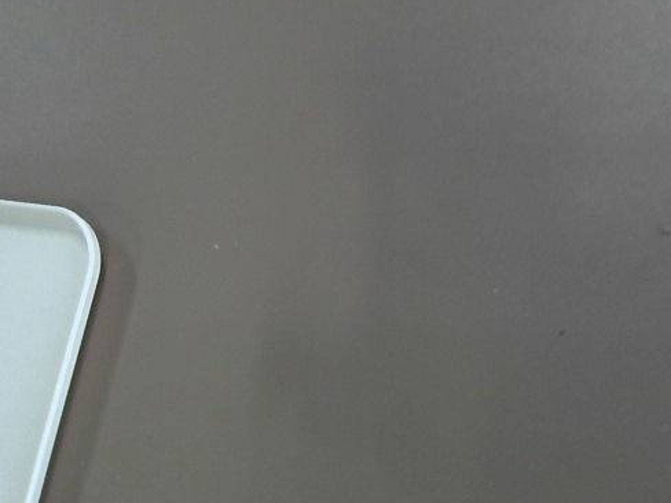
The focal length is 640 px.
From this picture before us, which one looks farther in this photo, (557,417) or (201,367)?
(201,367)

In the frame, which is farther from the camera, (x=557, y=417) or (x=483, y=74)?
(x=483, y=74)

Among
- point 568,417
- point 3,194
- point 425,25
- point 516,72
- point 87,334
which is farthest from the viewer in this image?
point 3,194

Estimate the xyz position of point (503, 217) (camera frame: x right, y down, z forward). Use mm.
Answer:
(74, -15, 278)

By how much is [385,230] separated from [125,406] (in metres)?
0.156

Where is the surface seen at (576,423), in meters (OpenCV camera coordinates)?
(0.096, 0.069, 0.247)

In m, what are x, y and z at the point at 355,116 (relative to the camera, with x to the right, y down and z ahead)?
(0.010, -0.067, 0.316)

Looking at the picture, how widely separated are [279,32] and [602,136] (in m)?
0.176

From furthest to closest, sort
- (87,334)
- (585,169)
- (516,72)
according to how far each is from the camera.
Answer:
(87,334), (516,72), (585,169)

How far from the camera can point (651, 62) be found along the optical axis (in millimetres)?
274

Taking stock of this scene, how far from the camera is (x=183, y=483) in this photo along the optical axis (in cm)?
29.8

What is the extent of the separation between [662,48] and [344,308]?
0.181 meters

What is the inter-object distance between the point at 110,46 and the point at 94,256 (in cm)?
13.4

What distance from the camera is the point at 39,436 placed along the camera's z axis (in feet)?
1.081

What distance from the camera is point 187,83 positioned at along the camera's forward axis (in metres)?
0.357

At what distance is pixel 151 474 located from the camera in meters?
0.304

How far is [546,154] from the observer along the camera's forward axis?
279mm

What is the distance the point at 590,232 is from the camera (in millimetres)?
264

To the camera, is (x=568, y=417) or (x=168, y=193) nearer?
(x=568, y=417)

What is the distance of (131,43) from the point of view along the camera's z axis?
1.242 ft

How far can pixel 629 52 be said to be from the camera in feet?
0.913

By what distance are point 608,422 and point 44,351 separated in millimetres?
279

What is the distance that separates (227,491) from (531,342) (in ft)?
0.498
